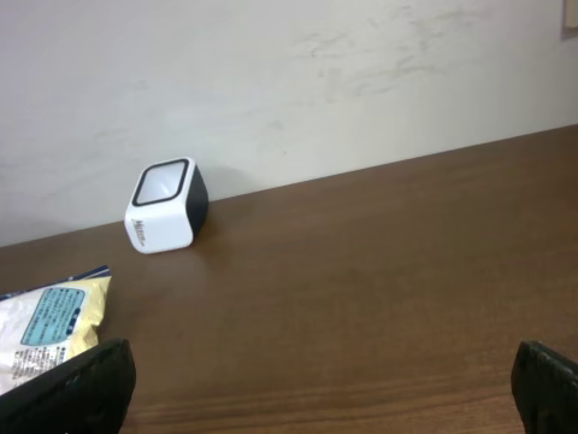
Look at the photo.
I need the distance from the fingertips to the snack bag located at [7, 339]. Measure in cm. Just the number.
35.7
